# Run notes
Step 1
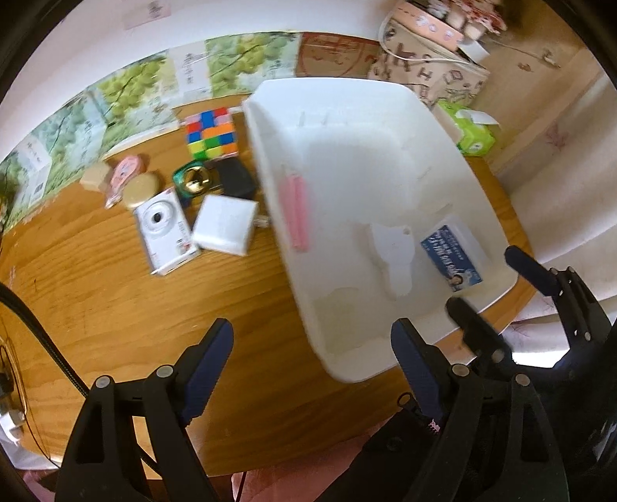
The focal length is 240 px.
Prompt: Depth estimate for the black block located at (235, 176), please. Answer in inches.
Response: 9.9 inches.

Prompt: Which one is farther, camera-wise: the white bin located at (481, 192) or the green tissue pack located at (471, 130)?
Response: The green tissue pack.

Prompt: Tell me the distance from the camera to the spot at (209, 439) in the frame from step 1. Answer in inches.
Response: 6.9 inches.

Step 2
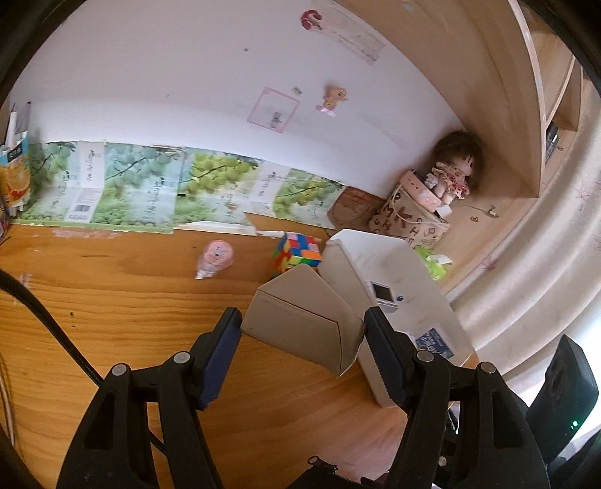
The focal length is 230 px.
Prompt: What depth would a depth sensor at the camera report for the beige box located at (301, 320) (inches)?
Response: 4.2 inches.

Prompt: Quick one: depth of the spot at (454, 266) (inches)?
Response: 24.0 inches.

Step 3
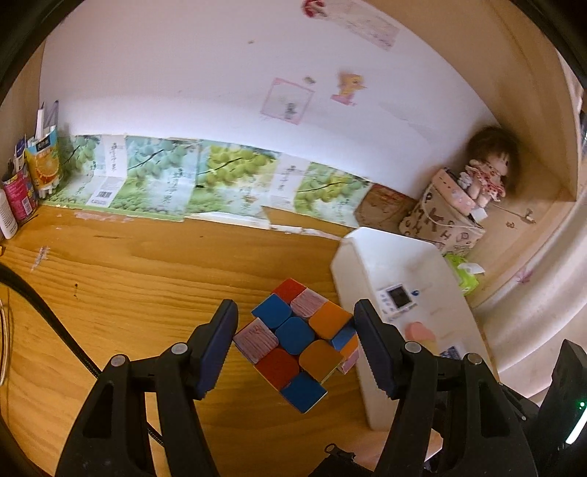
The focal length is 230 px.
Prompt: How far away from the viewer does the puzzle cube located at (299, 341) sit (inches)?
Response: 4.3 inches.

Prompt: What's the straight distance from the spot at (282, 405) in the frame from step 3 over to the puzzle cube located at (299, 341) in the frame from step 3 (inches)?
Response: 6.8 inches.

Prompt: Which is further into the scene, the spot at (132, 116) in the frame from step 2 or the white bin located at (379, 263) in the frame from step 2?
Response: The white bin located at (379, 263) in the frame from step 2.

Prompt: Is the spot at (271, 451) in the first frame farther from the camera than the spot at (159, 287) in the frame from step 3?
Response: No.

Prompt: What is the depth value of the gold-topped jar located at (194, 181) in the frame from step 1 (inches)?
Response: 8.8 inches.

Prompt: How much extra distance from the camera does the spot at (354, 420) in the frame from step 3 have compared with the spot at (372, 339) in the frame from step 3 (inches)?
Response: 5.2 inches.

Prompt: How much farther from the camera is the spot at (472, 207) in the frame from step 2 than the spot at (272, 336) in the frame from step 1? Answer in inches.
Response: 12.9 inches.

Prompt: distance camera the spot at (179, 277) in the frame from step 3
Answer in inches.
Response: 11.0 inches.

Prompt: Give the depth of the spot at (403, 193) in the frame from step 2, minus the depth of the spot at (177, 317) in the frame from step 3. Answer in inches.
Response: 12.8 inches.

